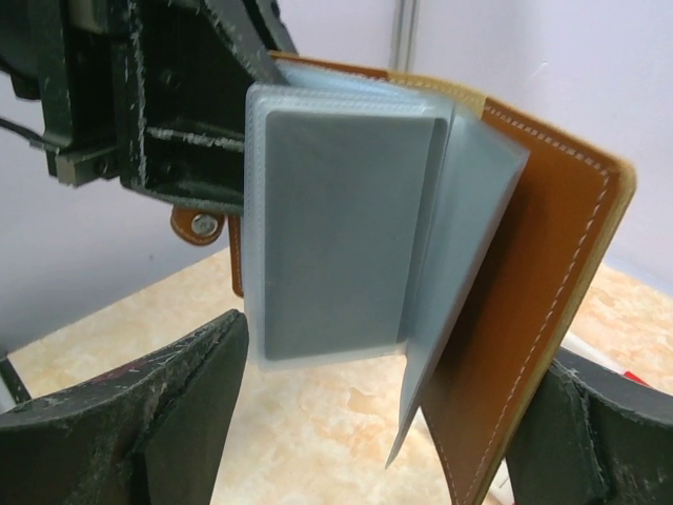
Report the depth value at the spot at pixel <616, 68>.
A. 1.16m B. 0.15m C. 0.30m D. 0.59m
D.

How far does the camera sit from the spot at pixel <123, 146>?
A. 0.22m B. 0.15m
B.

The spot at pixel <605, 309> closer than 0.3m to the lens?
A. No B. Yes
A.

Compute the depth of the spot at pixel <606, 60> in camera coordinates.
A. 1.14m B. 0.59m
B.

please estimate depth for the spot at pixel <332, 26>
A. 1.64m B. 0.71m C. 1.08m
B.

